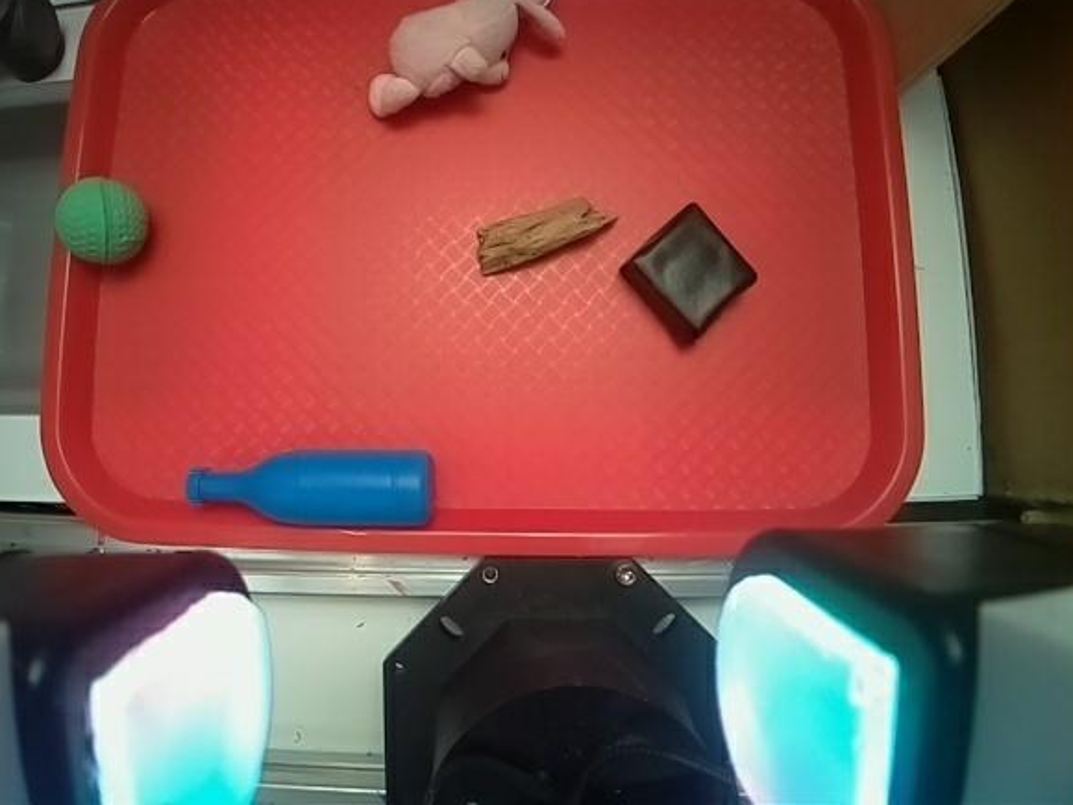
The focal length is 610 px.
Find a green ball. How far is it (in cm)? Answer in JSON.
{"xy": [102, 226], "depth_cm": 27.6}
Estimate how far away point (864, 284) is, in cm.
29.3
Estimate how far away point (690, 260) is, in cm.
28.0
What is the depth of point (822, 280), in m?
0.294
